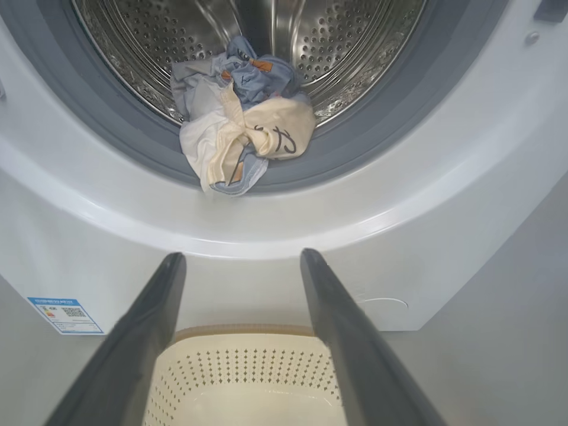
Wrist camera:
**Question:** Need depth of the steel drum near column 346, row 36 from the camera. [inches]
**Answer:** 19.6 inches

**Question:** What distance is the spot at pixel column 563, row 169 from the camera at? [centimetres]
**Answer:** 27.1 centimetres

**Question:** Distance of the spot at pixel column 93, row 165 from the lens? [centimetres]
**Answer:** 22.6 centimetres

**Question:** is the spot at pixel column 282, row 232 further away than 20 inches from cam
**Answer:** no

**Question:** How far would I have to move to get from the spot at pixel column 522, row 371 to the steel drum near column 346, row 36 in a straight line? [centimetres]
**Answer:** 60.6 centimetres

